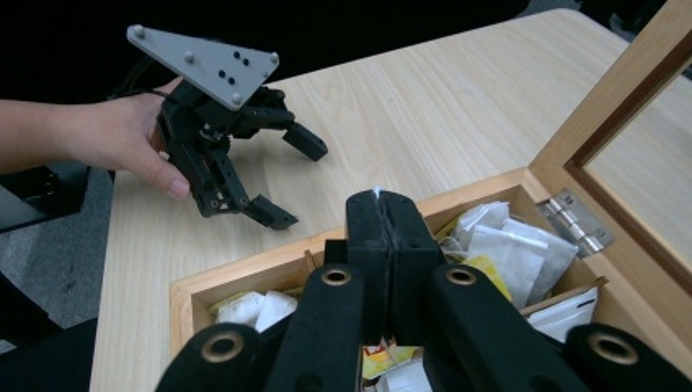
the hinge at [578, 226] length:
0.038m
